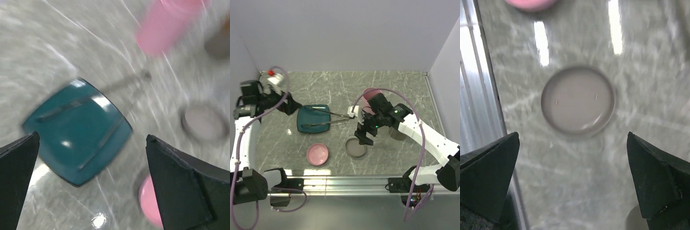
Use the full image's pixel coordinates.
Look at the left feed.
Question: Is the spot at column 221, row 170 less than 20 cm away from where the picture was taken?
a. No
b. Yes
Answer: b. Yes

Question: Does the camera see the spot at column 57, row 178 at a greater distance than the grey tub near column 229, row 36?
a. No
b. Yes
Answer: a. No

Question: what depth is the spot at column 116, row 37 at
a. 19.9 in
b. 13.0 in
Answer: a. 19.9 in

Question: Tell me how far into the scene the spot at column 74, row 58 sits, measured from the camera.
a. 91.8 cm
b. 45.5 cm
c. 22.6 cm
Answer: b. 45.5 cm

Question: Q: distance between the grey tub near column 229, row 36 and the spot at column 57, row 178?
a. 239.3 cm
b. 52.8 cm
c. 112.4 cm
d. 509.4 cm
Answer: b. 52.8 cm

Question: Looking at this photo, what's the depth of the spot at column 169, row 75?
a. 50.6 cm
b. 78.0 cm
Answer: a. 50.6 cm

